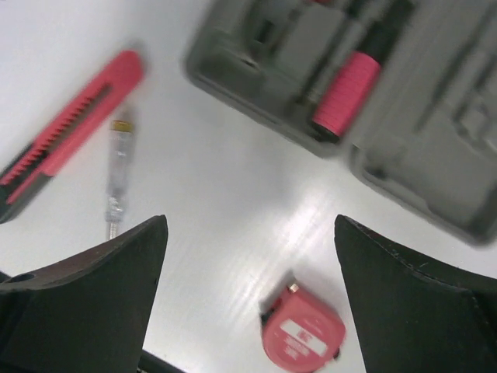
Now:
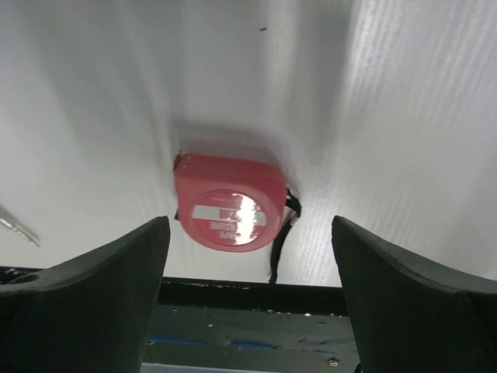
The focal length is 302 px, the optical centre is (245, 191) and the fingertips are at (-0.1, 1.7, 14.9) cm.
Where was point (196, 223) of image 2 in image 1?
[277, 332]
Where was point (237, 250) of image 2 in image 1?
[289, 368]
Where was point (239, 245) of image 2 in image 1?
[293, 365]
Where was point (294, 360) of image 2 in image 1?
out of view
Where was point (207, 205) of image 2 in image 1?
[296, 322]
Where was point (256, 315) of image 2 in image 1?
out of view
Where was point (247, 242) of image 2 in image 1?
[300, 364]
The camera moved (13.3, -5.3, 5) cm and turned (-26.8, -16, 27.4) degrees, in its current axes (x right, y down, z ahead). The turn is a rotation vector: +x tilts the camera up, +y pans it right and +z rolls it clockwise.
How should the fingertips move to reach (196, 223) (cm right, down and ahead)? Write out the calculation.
Match in image 1: (277, 332)
Lens distortion: small
Without the rotation = (277, 332) rotated by (26.8, 16, -27.4) degrees = (389, 141)
Disparity in x = 389 - 196 = 193 px
Pixels from centre = 389 - 245 = 144 px
Depth = (focal length × move right - pixels from centre × move ahead) / disparity = (302 × 13.3 - 144 × 5) / 193 = (4016.6 - 720) / 193 = 3296.6 / 193 = 17.1 cm
Right of the camera = (x - centre x) × depth / focal length = (196 - 245) × 17.1 / 302 = -2.8 cm
Down from the camera = (y - centre y) × depth / focal length = (223 - 191) × 17.1 / 302 = 1.8 cm
From the fingertips = (right, down, depth) - fingertips = (-2.8, 1.8, 17.1) - (-0.1, 1.7, 14.9) = (-2.7, 0.1, 2.2) cm
Would the fingertips close on that exact spot? maybe
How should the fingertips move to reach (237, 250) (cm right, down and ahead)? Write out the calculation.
Match in image 1: (289, 368)
Lens distortion: small
Without the rotation = (289, 368) rotated by (26.8, 16, -27.4) degrees = (413, 166)
Disparity in x = 413 - 237 = 176 px
Pixels from centre = 413 - 245 = 168 px
Depth = (focal length × move right - pixels from centre × move ahead) / disparity = (302 × 13.3 - 168 × 5) / 176 = (4016.6 - 840) / 176 = 3176.6 / 176 = 18.0 cm
Right of the camera = (x - centre x) × depth / focal length = (237 - 245) × 18.0 / 302 = -0.5 cm
Down from the camera = (y - centre y) × depth / focal length = (250 - 191) × 18.0 / 302 = 3.5 cm
From the fingertips = (right, down, depth) - fingertips = (-0.5, 3.5, 18.0) - (-0.1, 1.7, 14.9) = (-0.4, 1.8, 3.1) cm
Would the fingertips close on that exact spot? no
